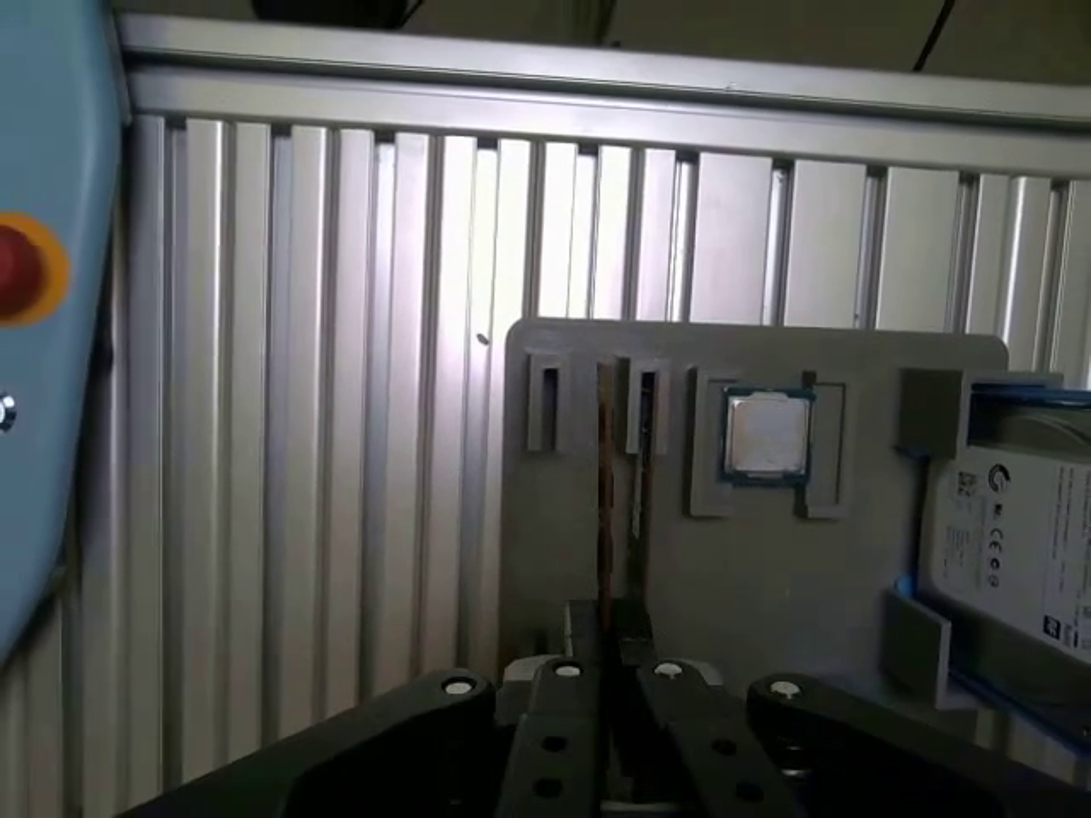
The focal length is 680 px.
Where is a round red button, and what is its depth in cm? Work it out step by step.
Position in the image: (21, 259)
Endpoints: (23, 234), (23, 311)
Size in pixels = 311 - 234 = 77 px
True size: about 2.5 cm
Distance from the camera = focal length * true size / size in pixels = 680 * 2.5 / 77 = 22.1 cm
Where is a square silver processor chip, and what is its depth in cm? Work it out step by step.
Position in the image: (767, 433)
Endpoints: (764, 480), (769, 391)
Size in pixels = sqrt((769 - 764)^2 + (480 - 391)^2) = 89 px
True size: about 3.4 cm
Distance from the camera = focal length * true size / size in pixels = 680 * 3.4 / 89 = 26.0 cm
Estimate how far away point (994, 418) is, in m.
0.233
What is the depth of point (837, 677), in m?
0.279
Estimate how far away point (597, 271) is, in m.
0.268
